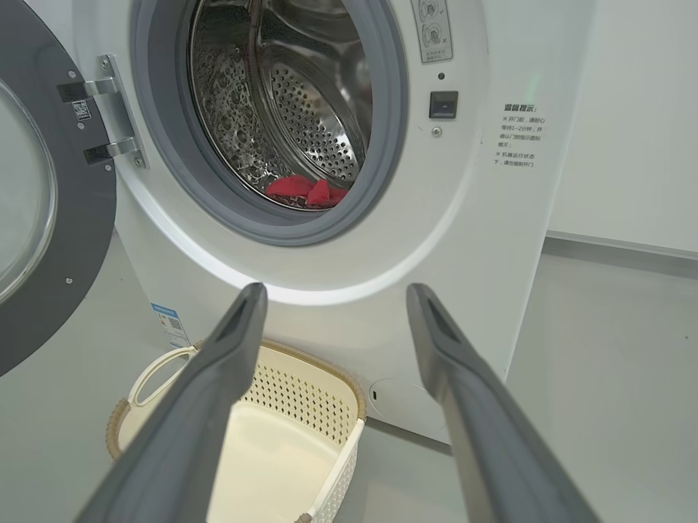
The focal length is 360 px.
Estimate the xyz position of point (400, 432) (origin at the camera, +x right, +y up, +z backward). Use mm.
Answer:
(75, -254, -514)

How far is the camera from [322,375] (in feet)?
1.487

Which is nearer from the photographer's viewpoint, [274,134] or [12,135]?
[12,135]

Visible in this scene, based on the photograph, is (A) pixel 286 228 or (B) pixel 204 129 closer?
(A) pixel 286 228

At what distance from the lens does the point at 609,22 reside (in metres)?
0.666

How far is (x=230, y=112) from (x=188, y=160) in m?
0.238

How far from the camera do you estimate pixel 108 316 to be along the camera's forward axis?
2.568 ft

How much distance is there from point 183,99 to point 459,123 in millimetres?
347

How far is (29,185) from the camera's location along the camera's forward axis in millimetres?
348

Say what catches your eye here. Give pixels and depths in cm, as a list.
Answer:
- blue sticker (170, 325): 58.8 cm
- cream basket (308, 395): 47.4 cm
- washing machine (483, 240): 31.6 cm
- small code label (81, 111): 38.0 cm

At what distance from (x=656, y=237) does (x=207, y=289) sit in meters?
0.918

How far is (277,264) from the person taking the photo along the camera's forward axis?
0.441 m

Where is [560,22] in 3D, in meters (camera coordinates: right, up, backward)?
(0.129, 0.147, -0.233)

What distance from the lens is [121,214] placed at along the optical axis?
500mm

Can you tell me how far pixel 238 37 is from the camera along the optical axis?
0.617 m

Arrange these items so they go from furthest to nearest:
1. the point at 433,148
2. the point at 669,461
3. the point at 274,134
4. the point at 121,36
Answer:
1. the point at 274,134
2. the point at 669,461
3. the point at 121,36
4. the point at 433,148

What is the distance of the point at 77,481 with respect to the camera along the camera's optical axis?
17.35 inches

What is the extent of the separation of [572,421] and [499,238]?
0.394 metres
